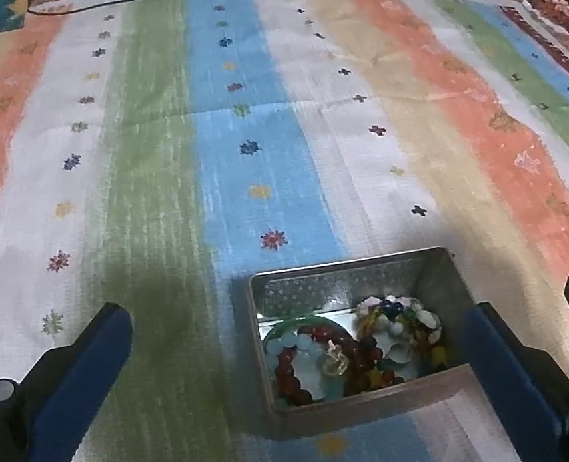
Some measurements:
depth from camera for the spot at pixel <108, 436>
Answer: about 23.1 centimetres
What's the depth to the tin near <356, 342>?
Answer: about 29.1 centimetres
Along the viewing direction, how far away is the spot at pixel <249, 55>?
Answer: about 52.3 centimetres
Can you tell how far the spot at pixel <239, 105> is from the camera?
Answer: about 45.5 centimetres
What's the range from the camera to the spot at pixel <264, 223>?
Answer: about 35.9 centimetres
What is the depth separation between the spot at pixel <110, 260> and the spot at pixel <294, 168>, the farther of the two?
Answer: about 8.4 centimetres
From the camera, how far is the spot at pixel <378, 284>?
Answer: about 29.1 centimetres
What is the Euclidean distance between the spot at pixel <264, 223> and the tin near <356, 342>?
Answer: about 13.2 centimetres
